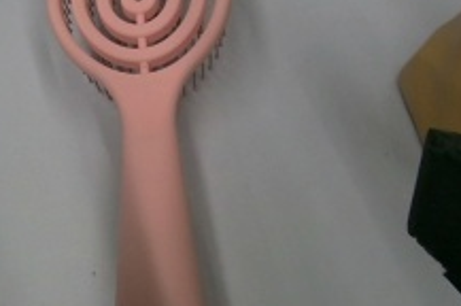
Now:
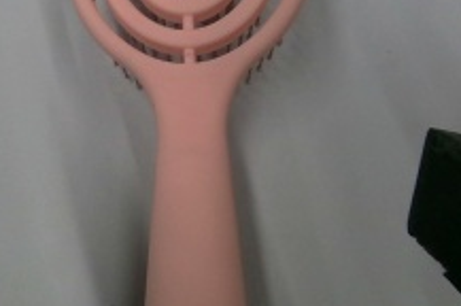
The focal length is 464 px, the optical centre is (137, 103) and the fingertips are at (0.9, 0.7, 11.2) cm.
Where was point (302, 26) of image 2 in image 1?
[236, 42]
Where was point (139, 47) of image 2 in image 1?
[107, 64]
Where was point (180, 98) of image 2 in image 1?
[140, 101]
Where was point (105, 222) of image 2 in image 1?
[84, 206]
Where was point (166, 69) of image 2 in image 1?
[128, 79]
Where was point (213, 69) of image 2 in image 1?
[163, 76]
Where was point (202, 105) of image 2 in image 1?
[156, 103]
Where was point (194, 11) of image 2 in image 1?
[146, 34]
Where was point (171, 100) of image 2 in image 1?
[132, 104]
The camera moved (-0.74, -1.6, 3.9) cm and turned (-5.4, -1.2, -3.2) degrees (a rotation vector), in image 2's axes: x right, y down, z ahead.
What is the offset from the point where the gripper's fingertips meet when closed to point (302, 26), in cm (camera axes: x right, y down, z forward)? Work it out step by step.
In image 1: (236, 42)
Lens distortion: small
Without the rotation = (236, 42) rotated by (5.4, 1.2, 3.2) degrees = (253, 3)
Parallax in x = 253 - 302 = -49 px
Pixels from centre = 253 - 137 = 116 px
Depth = (focal length × move right - pixels from centre × move ahead) / parallax = (464 × (-0.74) - 116 × 3.9) / (-49) = (-343.36 - 452.4) / (-49) = -795.76 / (-49) = 16.2 cm
Right of the camera = (x - centre x) × depth / focal length = (302 - 137) × 16.2 / 464 = 5.8 cm
Down from the camera = (y - centre y) × depth / focal length = (26 - 103) × 16.2 / 464 = -2.7 cm
From the fingertips = (right, down, depth) - fingertips = (5.8, -2.7, 16.2) - (0.9, 0.7, 11.2) = (4.9, -3.4, 5.0) cm
Between the fingers? no
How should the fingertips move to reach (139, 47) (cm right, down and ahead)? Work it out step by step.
In image 1: (107, 64)
Lens distortion: small
Without the rotation = (107, 64) rotated by (5.4, 1.2, 3.2) degrees = (120, 18)
Parallax in y = 18 - 47 = -29 px
Pixels from centre = 18 - 103 = -85 px
Depth = (focal length × move down - pixels from centre × move ahead) / parallax = (464 × (-1.6) - (-85) × 3.9) / (-29) = (-742.4 - (-331.5)) / (-29) = -410.9 / (-29) = 14.2 cm
Right of the camera = (x - centre x) × depth / focal length = (139 - 137) × 14.2 / 464 = 0.1 cm
Down from the camera = (y - centre y) × depth / focal length = (47 - 103) × 14.2 / 464 = -1.7 cm
From the fingertips = (right, down, depth) - fingertips = (0.1, -1.7, 14.2) - (0.9, 0.7, 11.2) = (-0.8, -2.4, 3.0) cm
Between the fingers? no
